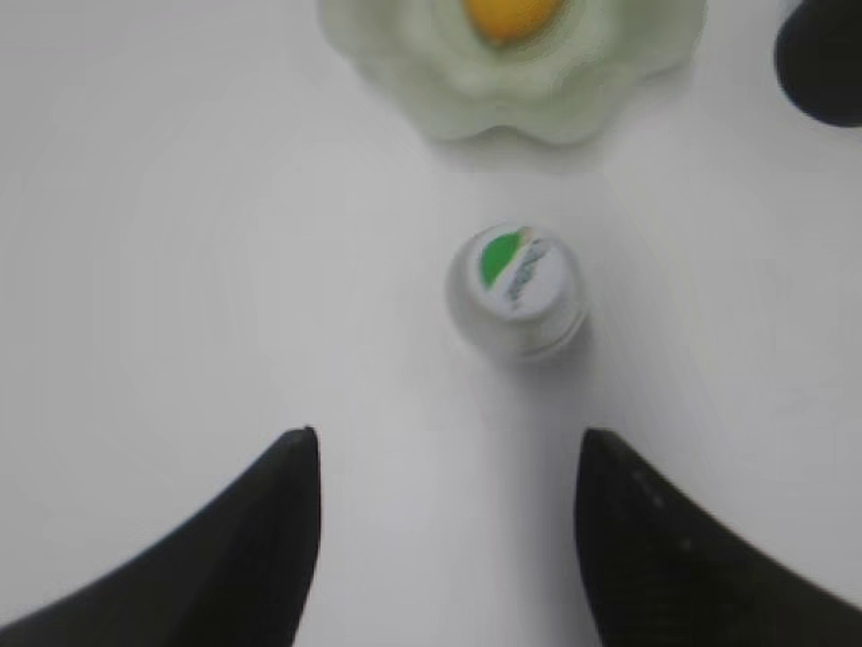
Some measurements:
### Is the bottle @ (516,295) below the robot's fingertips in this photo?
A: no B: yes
A

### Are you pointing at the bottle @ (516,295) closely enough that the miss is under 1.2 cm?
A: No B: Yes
A

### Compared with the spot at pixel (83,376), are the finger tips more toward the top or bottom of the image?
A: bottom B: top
A

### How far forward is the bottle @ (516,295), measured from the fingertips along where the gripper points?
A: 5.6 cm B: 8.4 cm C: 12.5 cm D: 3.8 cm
C

